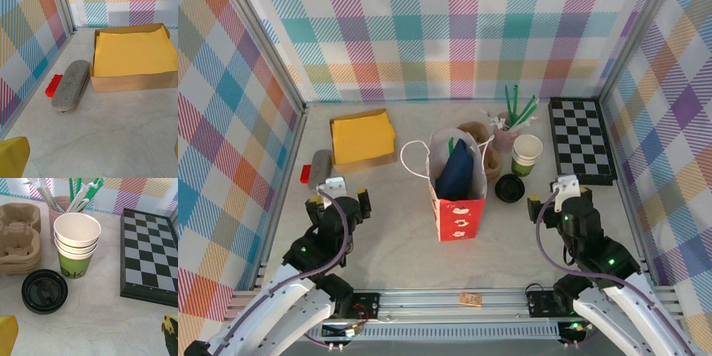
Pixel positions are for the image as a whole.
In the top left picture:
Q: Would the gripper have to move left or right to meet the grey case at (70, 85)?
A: Left
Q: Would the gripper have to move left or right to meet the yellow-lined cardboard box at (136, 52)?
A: Right
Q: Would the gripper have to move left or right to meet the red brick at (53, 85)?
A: Left
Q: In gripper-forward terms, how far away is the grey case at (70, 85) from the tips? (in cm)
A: 24.5 centimetres
